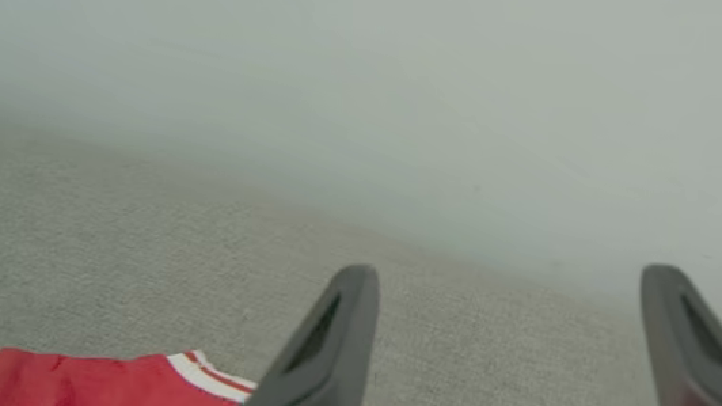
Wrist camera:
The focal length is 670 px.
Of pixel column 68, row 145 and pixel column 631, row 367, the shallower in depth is pixel column 631, row 367.
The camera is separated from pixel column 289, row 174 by 682 mm.
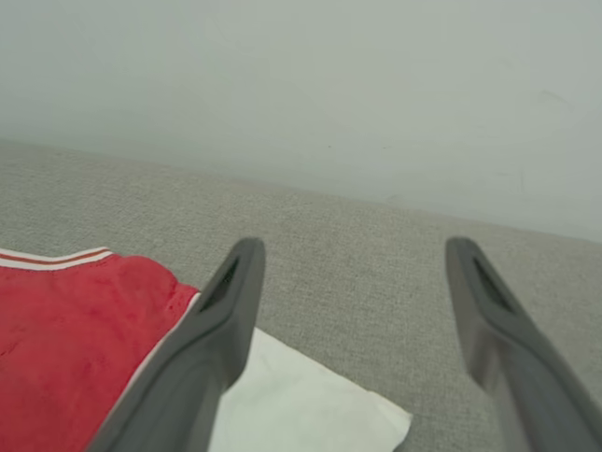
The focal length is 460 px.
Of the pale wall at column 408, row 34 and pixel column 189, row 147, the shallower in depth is the pale wall at column 408, row 34.
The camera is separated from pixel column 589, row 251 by 354 mm.
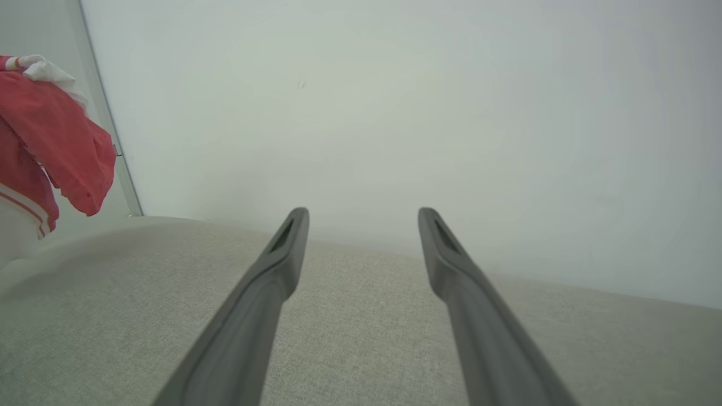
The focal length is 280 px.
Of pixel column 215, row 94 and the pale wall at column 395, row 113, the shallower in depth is the pale wall at column 395, row 113.
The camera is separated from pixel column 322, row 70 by 529 mm.
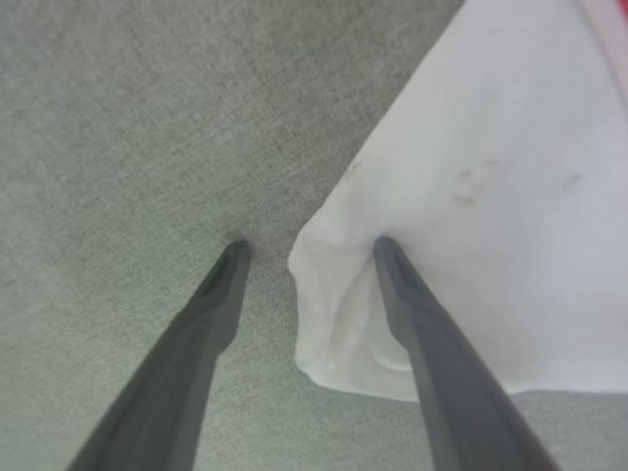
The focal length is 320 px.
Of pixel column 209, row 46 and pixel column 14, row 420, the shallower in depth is pixel column 209, row 46.
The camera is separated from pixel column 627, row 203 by 69 mm.
